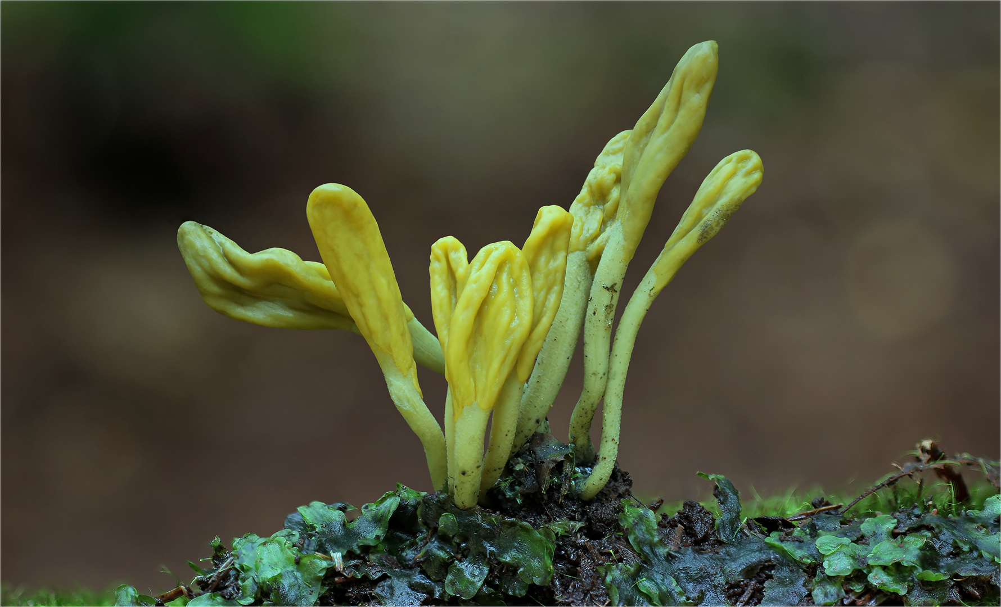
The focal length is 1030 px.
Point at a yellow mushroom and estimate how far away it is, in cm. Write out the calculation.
Location: (636, 211)
Edges: (578, 457), (695, 46)
Apparent size = sqrt((695 - 578)^2 + (457 - 46)^2) = 427 px
Real size: about 5.0 cm
Depth = focal length * real size / apparent size = 1030 * 5.0 / 427 = 12.1 cm
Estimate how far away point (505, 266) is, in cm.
11.1
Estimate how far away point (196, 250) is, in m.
0.119
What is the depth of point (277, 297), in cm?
12.4
